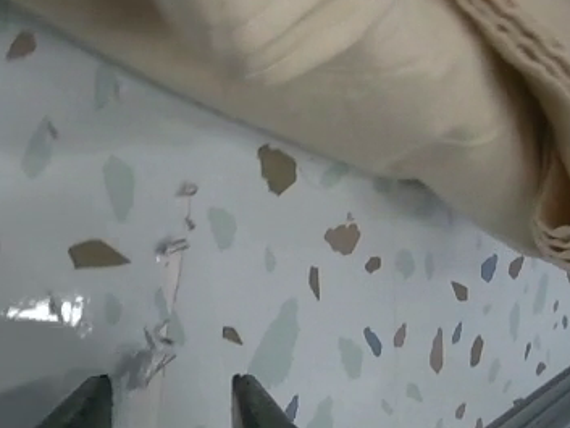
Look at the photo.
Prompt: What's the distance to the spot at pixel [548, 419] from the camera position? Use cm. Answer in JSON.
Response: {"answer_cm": 39.7}

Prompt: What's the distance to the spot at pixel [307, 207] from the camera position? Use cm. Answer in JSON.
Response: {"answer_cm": 22.2}

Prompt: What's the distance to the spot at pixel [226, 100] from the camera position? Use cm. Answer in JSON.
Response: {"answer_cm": 17.5}

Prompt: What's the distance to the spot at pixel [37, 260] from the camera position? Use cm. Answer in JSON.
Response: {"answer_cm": 14.6}

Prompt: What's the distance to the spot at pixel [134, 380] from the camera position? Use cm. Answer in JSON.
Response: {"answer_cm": 16.8}

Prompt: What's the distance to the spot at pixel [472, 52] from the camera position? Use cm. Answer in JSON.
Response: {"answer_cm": 19.0}

